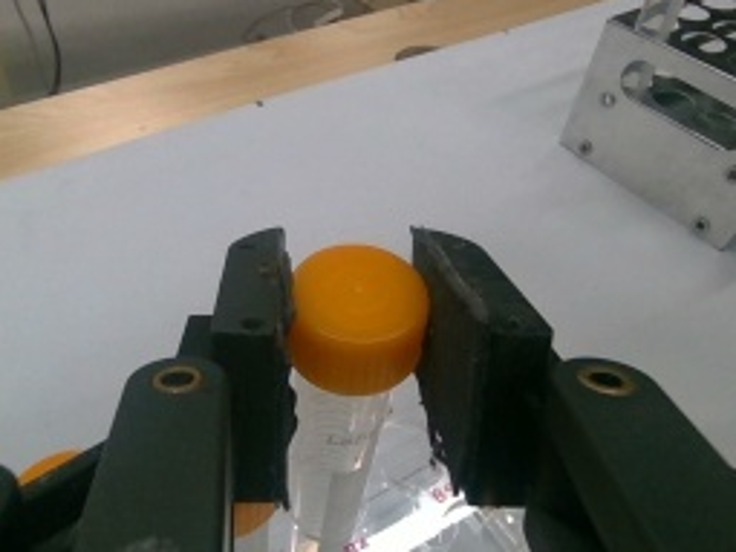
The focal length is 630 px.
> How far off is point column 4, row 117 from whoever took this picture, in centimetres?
37
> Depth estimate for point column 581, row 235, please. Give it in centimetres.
32
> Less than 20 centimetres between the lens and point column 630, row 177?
nope
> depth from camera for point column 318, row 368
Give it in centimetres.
9
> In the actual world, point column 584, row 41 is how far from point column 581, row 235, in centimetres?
21
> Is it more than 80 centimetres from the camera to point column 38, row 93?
yep
